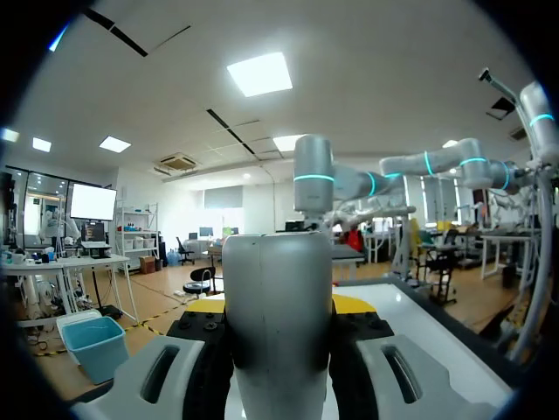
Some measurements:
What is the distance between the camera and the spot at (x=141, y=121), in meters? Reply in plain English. The estimated depth of the spot at (x=141, y=121) from the camera is 1.895 meters.
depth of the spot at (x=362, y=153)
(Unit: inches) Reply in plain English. From where the picture was taken, the spot at (x=362, y=153) is about 145.1 inches away.
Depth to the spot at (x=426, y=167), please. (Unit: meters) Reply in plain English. Looking through the camera, the spot at (x=426, y=167) is about 0.555 meters away.
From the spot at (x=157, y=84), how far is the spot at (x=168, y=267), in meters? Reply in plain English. Measured point to point, the spot at (x=157, y=84) and the spot at (x=168, y=267) are 4.293 meters apart.
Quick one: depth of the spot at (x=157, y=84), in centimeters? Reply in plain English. The spot at (x=157, y=84) appears at a camera distance of 133.9 centimeters.
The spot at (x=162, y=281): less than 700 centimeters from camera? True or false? True.
